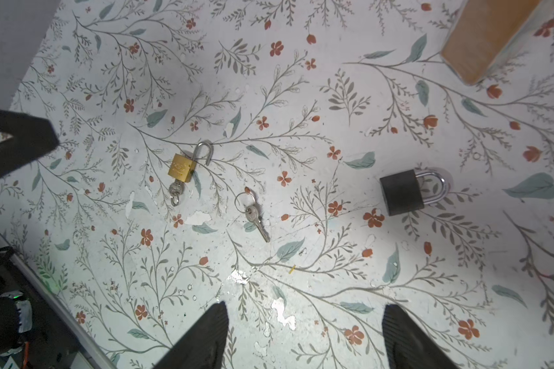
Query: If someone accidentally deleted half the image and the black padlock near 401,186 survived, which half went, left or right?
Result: left
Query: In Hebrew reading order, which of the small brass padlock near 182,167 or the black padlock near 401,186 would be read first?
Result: the black padlock
